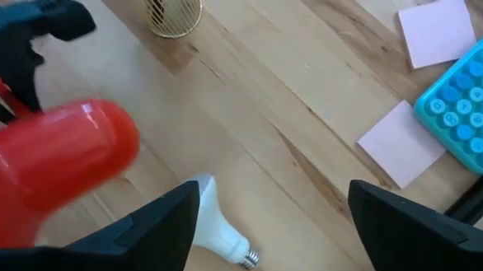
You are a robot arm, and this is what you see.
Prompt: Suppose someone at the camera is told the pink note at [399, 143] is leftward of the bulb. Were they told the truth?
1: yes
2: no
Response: 2

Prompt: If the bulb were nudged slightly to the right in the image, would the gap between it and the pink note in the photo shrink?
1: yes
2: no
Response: 1

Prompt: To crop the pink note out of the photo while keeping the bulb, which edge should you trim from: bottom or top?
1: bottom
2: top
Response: 2

